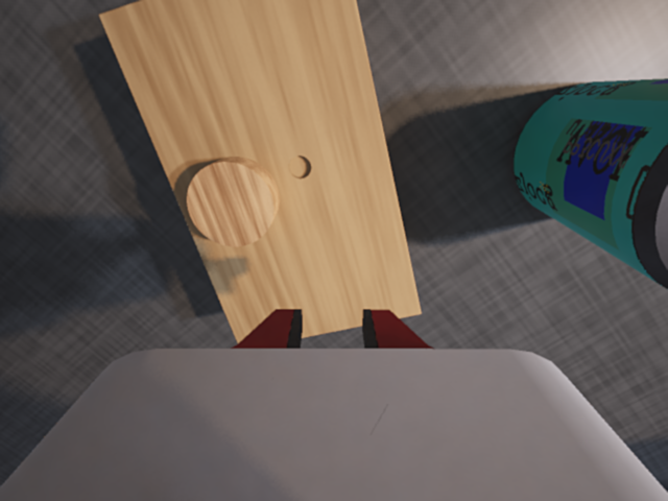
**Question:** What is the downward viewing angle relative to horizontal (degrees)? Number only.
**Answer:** 68

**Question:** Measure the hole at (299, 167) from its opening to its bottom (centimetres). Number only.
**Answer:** 0.3

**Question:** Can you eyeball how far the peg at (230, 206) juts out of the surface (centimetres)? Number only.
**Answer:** 1.5

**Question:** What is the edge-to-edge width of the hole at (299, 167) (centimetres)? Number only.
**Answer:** 1.1

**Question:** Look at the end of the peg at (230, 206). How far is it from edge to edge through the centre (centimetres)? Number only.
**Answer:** 3.8

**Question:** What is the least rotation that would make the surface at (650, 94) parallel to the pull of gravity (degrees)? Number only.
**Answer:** 0

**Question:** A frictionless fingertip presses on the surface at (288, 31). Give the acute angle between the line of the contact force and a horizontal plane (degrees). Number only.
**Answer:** 90

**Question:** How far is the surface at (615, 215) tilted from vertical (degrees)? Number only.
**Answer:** 0

